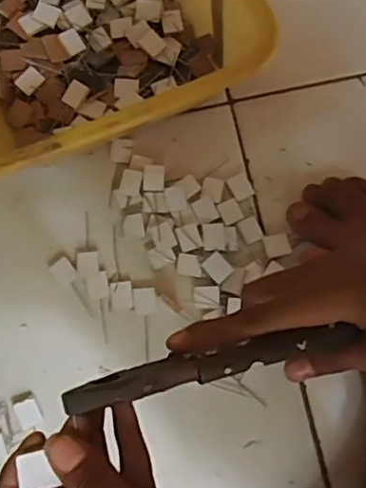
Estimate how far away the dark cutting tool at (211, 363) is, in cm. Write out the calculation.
Edges: (61, 403), (352, 327)
Physical span parallel to the image plane ≈ 16.3 cm
Span in pixels = sqrt((352 - 61)^2 + (403 - 327)^2) = 301 px
Focal length ≈ 570 px
Depth = focal length * physical span / span in pixels = 570 * 16.3 / 301 = 30.9 cm
